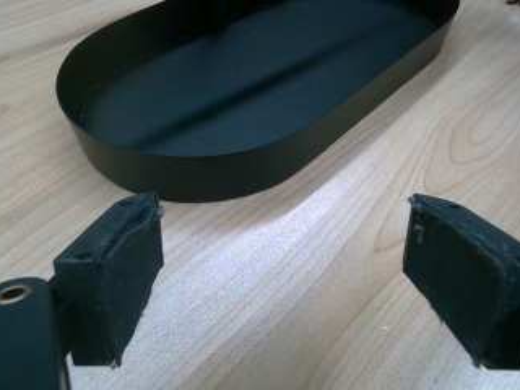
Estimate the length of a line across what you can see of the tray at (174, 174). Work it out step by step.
Actual span ≈ 18.0 cm
Edges: (59, 101), (382, 101)
Apparent span = 382 − 59 = 323 px
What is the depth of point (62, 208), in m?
0.167
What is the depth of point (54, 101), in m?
0.222
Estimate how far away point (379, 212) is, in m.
0.165
